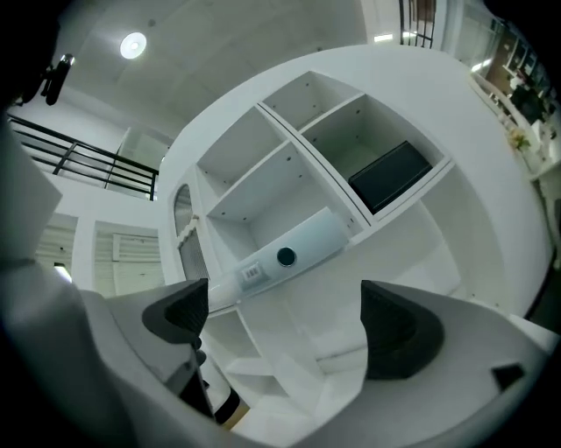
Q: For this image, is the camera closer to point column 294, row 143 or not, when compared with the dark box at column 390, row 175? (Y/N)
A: N
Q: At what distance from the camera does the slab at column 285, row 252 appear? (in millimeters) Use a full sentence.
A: Looking through the camera, the slab at column 285, row 252 is about 185 mm away.
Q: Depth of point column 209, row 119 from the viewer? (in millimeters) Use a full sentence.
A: Relative to the camera, point column 209, row 119 sits at a depth of 1184 mm.
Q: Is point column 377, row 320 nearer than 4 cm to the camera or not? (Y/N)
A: N
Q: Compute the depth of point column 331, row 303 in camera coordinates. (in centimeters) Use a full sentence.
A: Relative to the camera, point column 331, row 303 sits at a depth of 45.7 cm.
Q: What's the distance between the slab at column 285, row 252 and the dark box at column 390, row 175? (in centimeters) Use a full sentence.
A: In the real scene, the slab at column 285, row 252 and the dark box at column 390, row 175 are separated by 28.0 cm, point to point.
